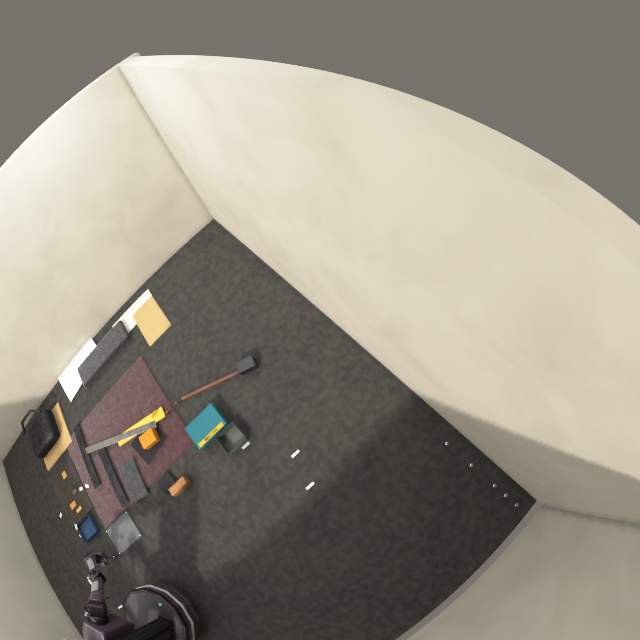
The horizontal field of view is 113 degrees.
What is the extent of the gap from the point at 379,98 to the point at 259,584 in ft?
7.53

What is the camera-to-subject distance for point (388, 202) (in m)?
0.70

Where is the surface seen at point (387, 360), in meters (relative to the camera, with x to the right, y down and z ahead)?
(0.376, 0.226, 1.779)

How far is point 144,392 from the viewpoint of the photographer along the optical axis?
2126 millimetres

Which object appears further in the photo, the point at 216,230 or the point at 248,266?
the point at 216,230

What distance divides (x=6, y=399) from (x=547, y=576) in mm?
4012

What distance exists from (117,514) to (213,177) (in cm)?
241.3

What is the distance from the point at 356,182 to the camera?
28.79 inches

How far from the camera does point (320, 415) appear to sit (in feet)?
6.15

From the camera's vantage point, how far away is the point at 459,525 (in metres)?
1.46

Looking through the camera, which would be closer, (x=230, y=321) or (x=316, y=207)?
(x=316, y=207)

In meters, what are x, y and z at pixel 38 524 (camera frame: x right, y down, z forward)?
(-2.634, 1.913, 1.783)

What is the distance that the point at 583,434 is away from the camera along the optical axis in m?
0.66

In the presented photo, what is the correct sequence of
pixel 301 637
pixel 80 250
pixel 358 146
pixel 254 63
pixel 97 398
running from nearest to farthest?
pixel 358 146
pixel 254 63
pixel 301 637
pixel 80 250
pixel 97 398

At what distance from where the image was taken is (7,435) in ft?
6.77

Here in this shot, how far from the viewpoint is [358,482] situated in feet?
5.50

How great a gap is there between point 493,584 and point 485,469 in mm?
683

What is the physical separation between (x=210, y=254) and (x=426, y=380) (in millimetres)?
1951

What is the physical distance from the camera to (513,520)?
1397mm

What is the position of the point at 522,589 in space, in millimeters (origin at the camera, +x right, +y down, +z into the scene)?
(915, 1218, 902)

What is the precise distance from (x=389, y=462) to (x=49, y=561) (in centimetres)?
318.4

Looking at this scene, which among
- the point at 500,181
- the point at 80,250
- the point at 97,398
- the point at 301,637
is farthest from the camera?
the point at 97,398

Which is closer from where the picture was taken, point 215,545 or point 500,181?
point 500,181
